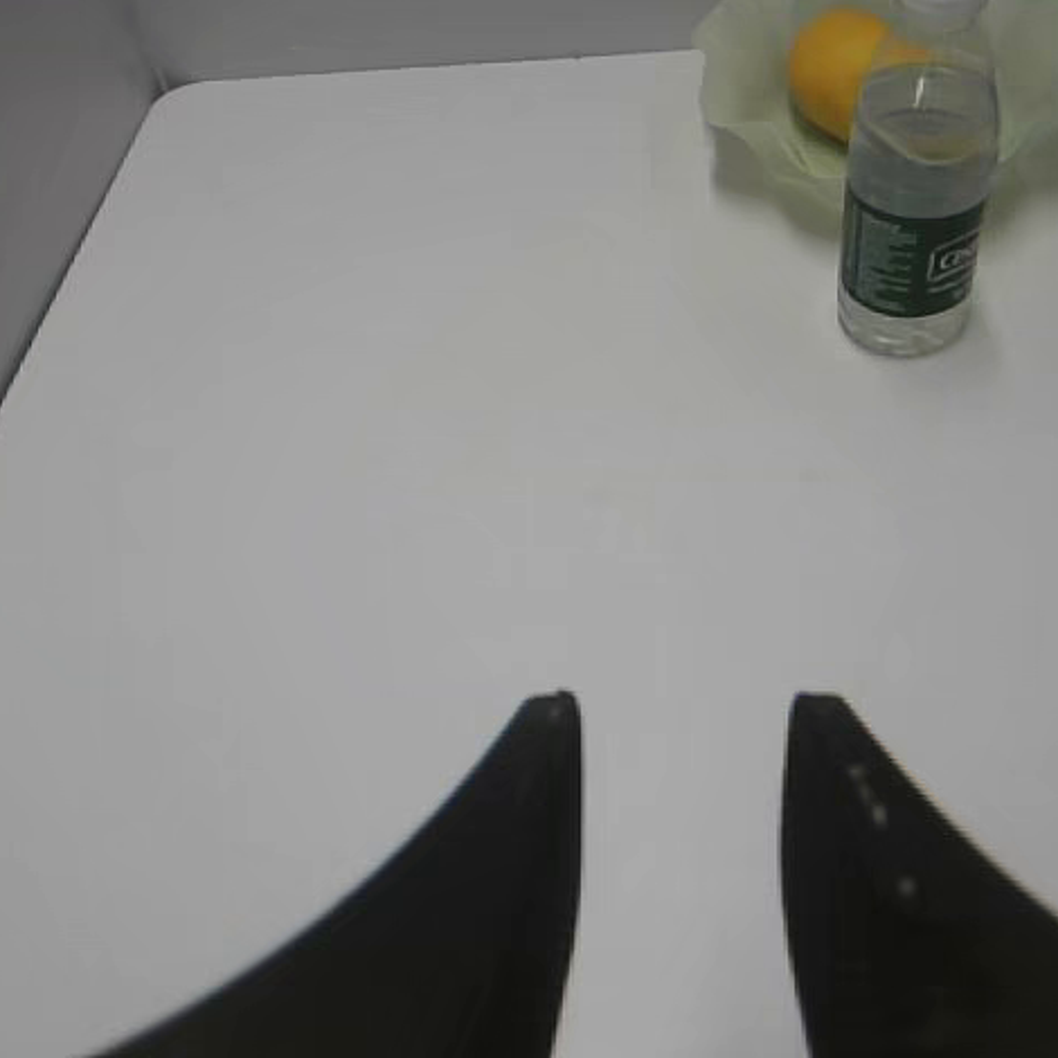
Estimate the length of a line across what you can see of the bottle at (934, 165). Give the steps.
Physical size ~ 5.7 cm
Endpoints: (848, 156), (994, 172)
Apparent size = sqrt((994 - 848)**2 + (172 - 156)**2) = 147 px
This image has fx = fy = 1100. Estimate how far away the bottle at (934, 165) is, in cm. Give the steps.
Depth = focal length * physical size / apparent size = 1100 * 5.7 / 147 = 42.7 cm
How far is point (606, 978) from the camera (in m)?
0.333
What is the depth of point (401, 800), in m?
0.374
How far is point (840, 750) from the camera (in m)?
0.102
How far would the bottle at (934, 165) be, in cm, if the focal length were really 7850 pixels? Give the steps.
Depth = focal length * physical size / apparent size = 7850 * 5.7 / 147 = 304.4 cm
